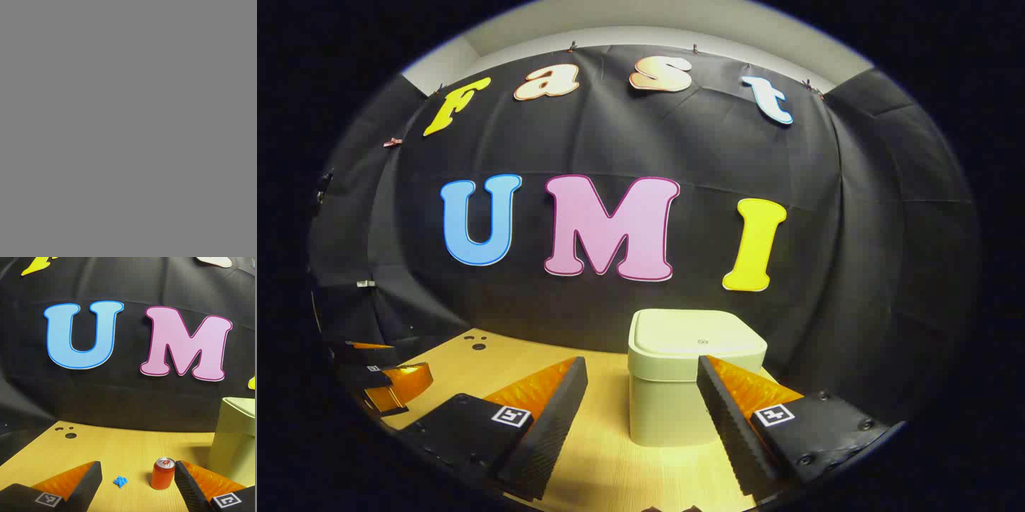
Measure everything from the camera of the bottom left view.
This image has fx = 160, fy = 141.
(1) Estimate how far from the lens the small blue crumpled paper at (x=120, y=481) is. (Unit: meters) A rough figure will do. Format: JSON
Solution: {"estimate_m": 0.36}
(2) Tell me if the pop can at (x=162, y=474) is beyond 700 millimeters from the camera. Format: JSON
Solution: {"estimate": false}
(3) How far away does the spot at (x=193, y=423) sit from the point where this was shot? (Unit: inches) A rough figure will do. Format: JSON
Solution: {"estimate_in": 26}
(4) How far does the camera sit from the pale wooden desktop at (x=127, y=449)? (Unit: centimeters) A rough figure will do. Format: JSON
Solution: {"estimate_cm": 55}
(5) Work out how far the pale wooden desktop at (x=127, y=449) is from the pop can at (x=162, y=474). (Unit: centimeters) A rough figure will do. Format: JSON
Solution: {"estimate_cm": 25}
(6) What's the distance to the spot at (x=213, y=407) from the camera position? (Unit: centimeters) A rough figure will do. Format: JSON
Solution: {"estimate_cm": 63}
